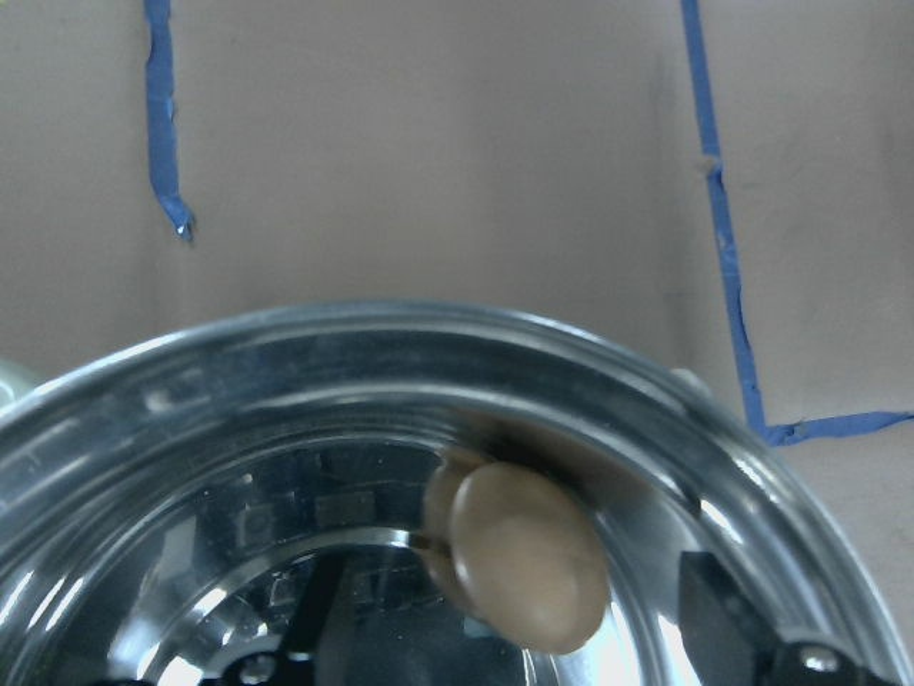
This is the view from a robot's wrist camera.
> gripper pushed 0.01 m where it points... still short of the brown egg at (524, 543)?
Yes.
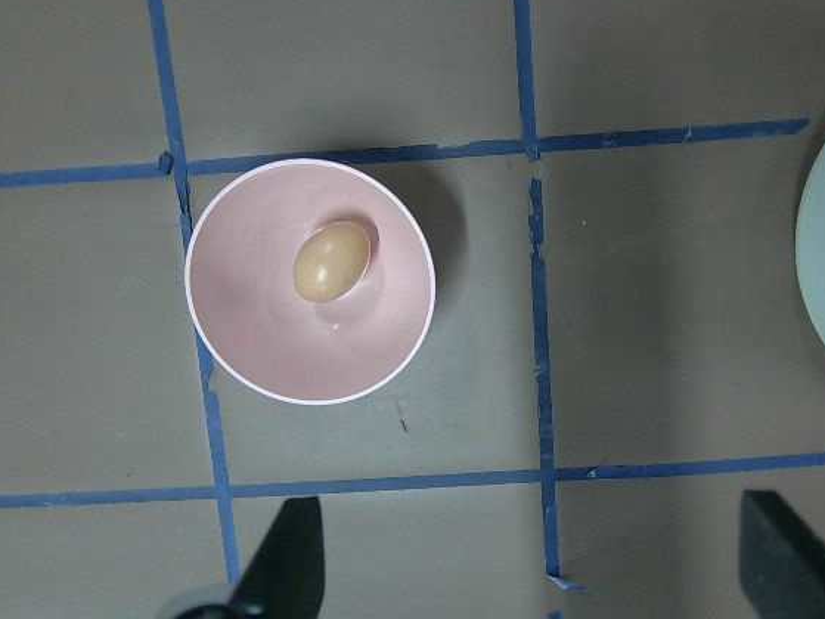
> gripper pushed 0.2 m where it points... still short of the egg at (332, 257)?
Yes.
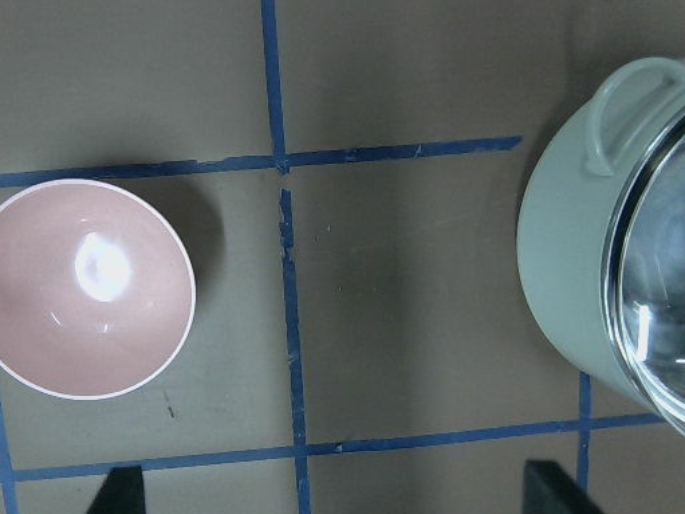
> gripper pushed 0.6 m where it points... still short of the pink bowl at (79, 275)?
No.
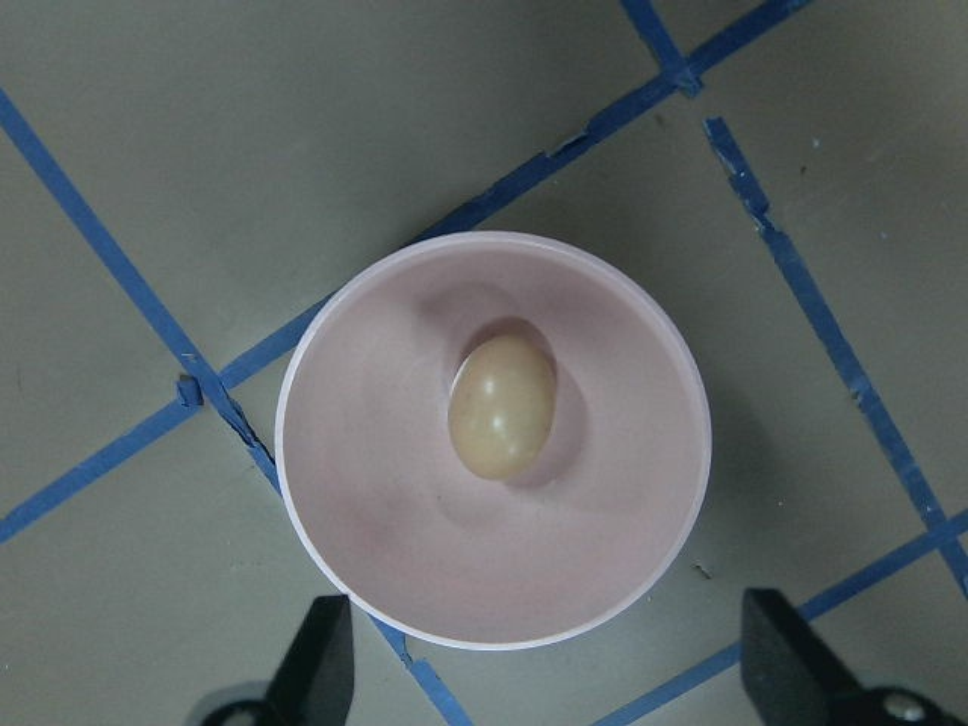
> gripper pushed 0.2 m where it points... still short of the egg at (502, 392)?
No.
